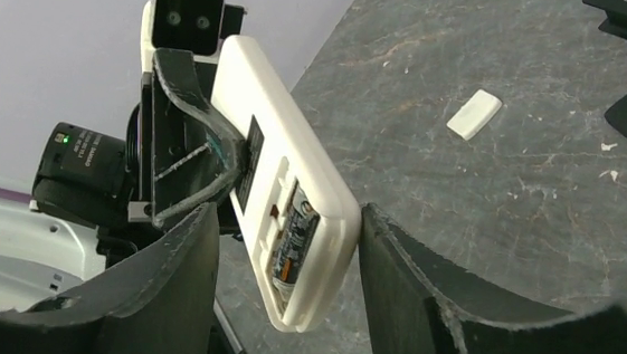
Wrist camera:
The image puts point x=445, y=265 at a depth of 97 millimeters.
Subtracting the depth of point x=425, y=235 from that of point x=123, y=49 gives 266 millimeters.
From where the picture was taken, point x=538, y=78 is about 444 millimeters away.
The distance from the camera to point x=19, y=50 is 654 millimeters.
Of point x=373, y=303 and point x=260, y=65, the one with the larger depth is point x=260, y=65.
